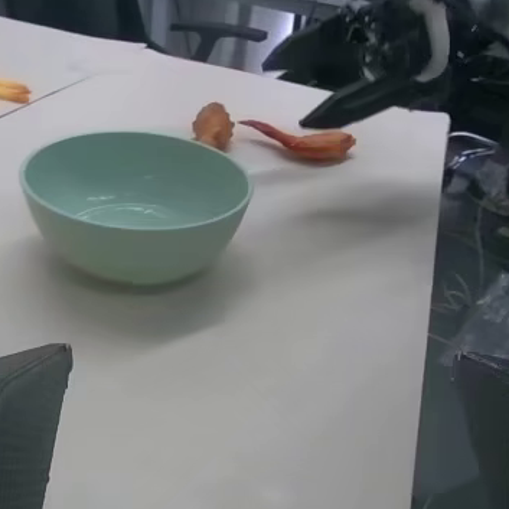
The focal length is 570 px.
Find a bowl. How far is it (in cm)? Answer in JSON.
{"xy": [136, 208], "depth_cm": 37.1}
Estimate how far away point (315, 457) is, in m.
0.24
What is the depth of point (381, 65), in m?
0.39
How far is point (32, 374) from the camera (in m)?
0.08
